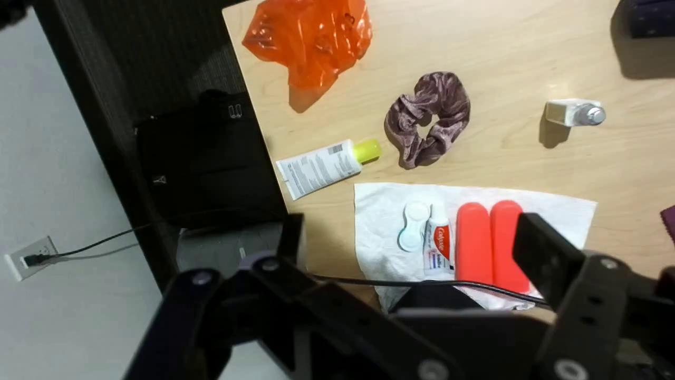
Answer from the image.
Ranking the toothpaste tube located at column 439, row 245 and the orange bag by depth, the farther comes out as the toothpaste tube.
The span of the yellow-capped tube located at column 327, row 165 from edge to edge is 0.044 m.
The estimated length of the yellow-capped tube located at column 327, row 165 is 0.126 m.
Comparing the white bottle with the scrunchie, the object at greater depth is the scrunchie.
